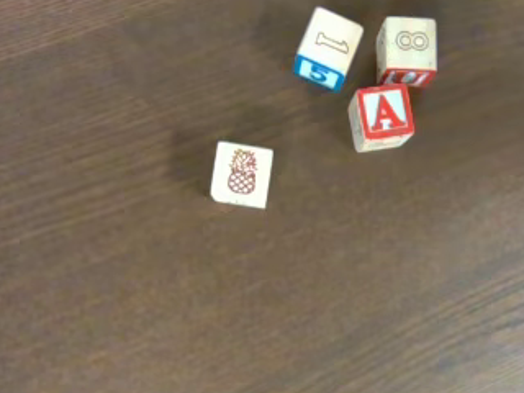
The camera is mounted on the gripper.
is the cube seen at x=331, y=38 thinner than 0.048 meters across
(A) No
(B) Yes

(B)

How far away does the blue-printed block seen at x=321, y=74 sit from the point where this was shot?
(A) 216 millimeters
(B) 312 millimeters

(B)

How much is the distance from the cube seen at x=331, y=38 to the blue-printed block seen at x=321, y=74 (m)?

0.021 meters

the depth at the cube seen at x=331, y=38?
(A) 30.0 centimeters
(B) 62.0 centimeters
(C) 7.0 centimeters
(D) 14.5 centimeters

(A)

